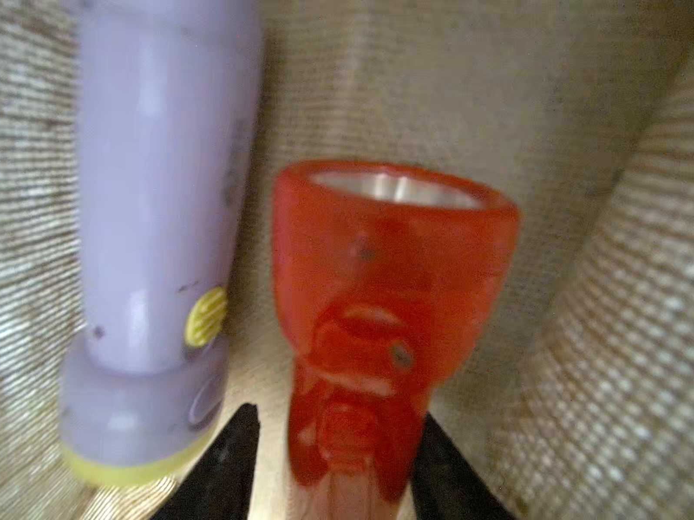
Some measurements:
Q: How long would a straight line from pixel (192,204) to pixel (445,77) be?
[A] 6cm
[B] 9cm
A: A
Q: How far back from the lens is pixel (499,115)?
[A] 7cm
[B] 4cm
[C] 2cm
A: A
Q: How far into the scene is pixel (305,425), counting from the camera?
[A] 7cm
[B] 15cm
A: A
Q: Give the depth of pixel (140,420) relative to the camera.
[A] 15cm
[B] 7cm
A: B
